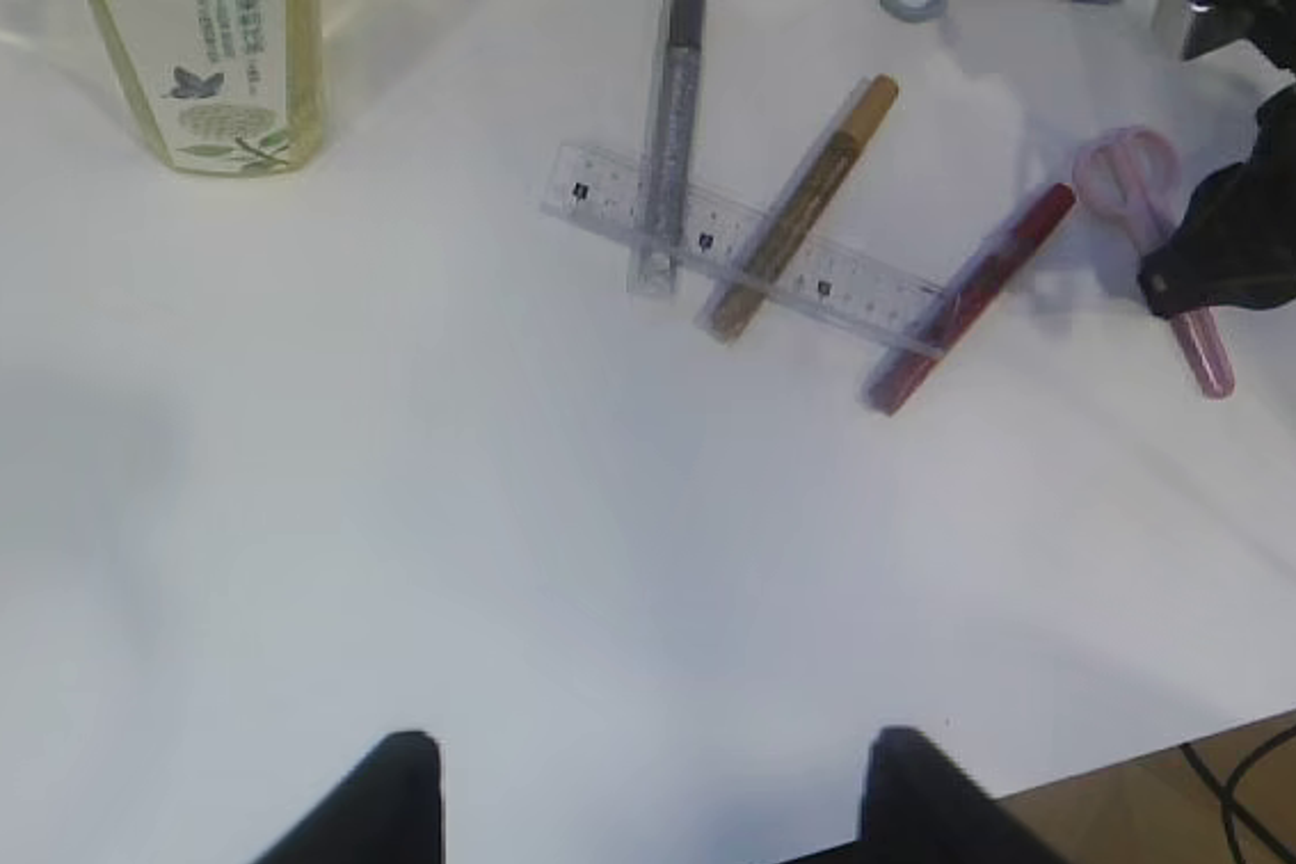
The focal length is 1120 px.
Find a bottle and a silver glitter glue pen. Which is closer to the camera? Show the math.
Bottle: at (218, 74), depth ≈ 32.0 cm
Silver glitter glue pen: at (670, 136), depth ≈ 42.7 cm
Comparison: 32.0 < 42.7
Answer: bottle
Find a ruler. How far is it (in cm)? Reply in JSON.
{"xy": [833, 284], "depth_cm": 44.3}
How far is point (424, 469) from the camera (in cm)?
40.1
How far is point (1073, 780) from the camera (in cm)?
46.0
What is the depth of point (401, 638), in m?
0.393
